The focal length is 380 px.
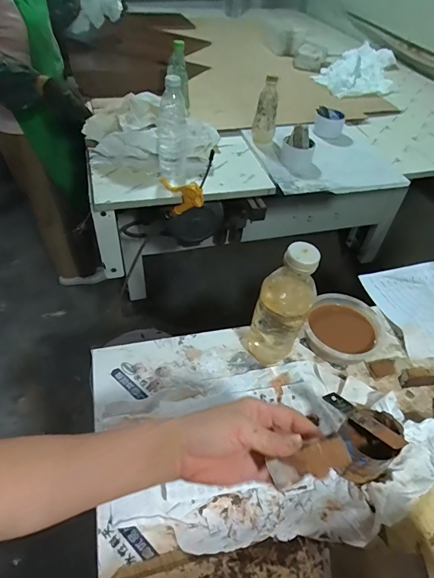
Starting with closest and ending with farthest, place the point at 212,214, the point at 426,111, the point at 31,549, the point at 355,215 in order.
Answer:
the point at 212,214, the point at 31,549, the point at 426,111, the point at 355,215

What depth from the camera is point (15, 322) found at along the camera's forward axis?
166.1 centimetres

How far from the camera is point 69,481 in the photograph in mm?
334

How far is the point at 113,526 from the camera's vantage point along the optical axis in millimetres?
420

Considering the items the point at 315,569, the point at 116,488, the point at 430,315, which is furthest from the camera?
the point at 430,315

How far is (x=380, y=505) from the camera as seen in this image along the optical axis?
0.430 meters

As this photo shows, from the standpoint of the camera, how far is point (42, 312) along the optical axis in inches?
67.36

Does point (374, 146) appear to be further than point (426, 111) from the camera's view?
No

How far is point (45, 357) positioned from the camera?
157.2 cm

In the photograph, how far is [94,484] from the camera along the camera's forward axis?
13.22 inches

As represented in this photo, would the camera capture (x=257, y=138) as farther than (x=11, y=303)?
No

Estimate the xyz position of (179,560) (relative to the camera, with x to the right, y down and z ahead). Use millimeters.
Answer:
(-40, 288, 400)

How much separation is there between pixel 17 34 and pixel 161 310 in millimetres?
1104

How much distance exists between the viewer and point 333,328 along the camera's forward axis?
64.5cm

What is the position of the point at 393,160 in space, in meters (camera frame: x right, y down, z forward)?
(0.498, -0.362, 1.064)

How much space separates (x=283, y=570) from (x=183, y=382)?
0.825 ft

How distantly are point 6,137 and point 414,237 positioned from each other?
1.626 meters

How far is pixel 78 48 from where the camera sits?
4.671 ft

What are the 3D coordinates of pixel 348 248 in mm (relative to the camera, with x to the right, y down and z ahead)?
(682, -210, 1954)

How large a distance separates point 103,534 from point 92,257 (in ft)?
4.754

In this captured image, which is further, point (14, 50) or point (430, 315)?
point (14, 50)

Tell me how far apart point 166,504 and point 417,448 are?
0.330m

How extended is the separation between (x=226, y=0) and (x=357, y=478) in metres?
2.768
